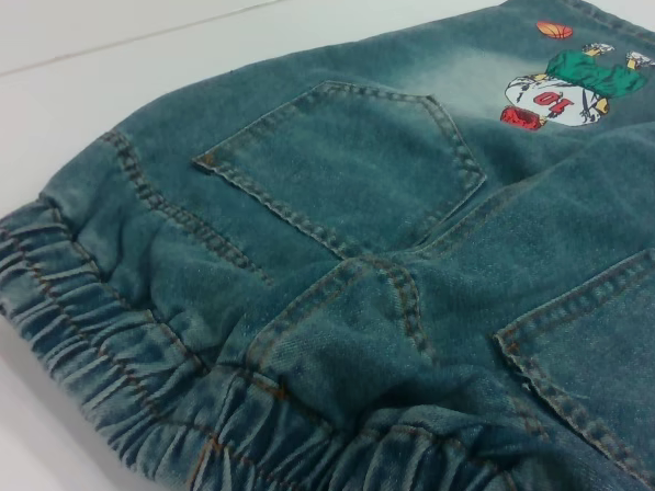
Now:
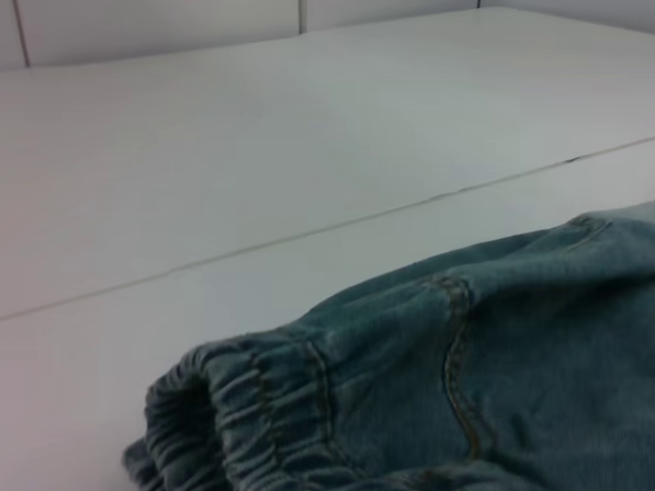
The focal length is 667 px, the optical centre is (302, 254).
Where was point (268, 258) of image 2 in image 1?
[87, 67]
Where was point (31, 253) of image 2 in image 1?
out of view
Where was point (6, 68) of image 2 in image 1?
out of view
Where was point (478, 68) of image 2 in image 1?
out of view
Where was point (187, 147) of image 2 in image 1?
out of view
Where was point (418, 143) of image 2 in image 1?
out of view
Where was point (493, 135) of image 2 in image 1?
out of view
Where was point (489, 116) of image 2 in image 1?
out of view
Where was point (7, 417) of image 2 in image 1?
out of view
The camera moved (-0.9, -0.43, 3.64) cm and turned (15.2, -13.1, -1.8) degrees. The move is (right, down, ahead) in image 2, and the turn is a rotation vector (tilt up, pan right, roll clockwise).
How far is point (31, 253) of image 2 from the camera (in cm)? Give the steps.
Match in image 1: out of view, so can't triangulate
Depth by eye ≈ 42.0 cm
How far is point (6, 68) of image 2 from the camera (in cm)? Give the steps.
Match in image 1: out of view, so can't triangulate
Depth by eye ≈ 85.5 cm
